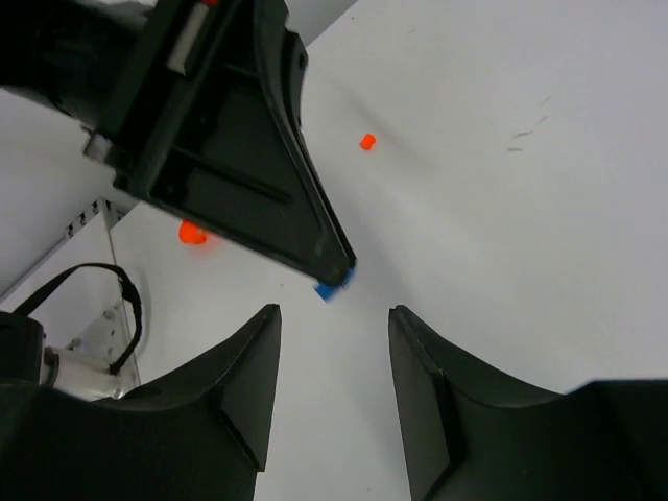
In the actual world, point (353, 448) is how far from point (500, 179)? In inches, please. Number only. 10.3
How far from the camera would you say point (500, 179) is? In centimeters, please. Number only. 36.5
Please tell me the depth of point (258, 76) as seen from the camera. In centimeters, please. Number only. 15.5
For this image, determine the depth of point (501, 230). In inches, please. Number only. 13.6
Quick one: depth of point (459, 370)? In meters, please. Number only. 0.086
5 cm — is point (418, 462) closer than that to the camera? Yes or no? no
